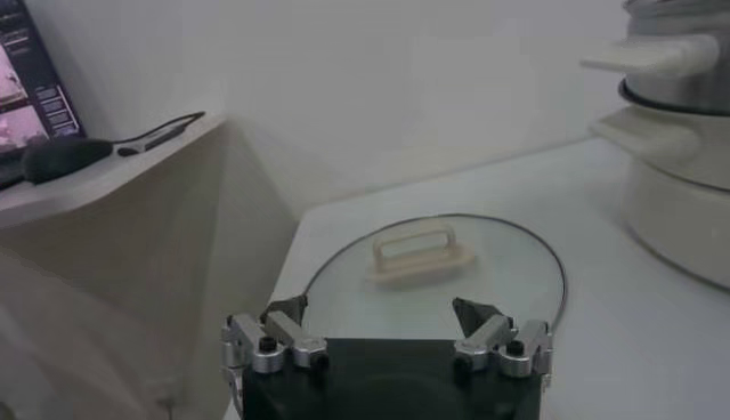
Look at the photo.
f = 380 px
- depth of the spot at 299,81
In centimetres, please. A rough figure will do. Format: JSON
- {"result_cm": 60}
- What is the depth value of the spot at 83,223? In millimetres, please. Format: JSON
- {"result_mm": 714}
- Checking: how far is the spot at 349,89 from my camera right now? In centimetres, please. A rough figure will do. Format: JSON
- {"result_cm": 60}
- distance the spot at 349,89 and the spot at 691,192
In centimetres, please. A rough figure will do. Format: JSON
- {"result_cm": 46}
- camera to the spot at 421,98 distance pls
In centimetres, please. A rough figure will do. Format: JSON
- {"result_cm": 60}
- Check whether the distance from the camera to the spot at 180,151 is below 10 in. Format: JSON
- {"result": false}
